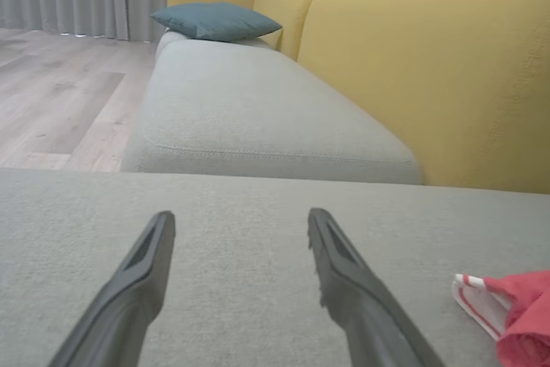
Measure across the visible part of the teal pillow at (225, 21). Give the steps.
Actual span ≈ 65.2 cm
Edge pixels: (151, 16), (281, 26)
Span in pixels = √((281 − 151)² + (26 − 16)²) = 130 px
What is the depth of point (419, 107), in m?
0.72
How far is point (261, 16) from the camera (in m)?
1.65
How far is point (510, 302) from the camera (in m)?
0.22
